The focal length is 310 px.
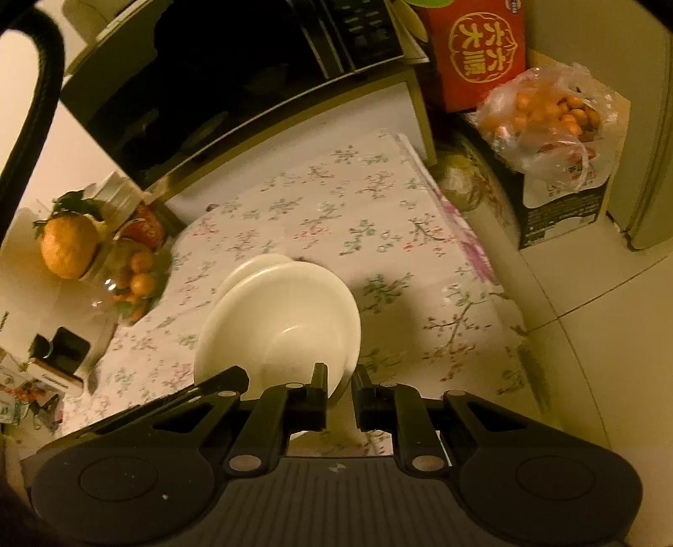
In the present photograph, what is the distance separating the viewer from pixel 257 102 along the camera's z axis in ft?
1.13

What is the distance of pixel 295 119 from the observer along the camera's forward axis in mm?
420

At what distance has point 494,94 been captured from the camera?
17.67 inches

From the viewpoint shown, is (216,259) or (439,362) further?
(216,259)

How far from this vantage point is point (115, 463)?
4.5 cm

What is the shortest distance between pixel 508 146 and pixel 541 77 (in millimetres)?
183

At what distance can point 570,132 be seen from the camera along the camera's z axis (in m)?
0.30

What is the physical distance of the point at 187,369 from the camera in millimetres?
343

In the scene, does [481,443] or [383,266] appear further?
[383,266]

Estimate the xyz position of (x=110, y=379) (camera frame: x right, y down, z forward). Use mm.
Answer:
(-371, 134, 393)

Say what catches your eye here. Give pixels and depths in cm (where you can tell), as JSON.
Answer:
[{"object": "small bowl", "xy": [257, 263]}, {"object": "large bowl", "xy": [278, 320], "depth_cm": 19.3}]

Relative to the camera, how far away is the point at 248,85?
12.60 inches

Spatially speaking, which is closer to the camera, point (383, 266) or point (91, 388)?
point (383, 266)

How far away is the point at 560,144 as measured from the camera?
318 millimetres

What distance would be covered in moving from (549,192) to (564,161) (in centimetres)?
14.5

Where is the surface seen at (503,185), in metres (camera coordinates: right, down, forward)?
(0.317, -0.213, 0.515)

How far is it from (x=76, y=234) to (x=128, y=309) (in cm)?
14.6

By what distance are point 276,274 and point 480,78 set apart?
606mm
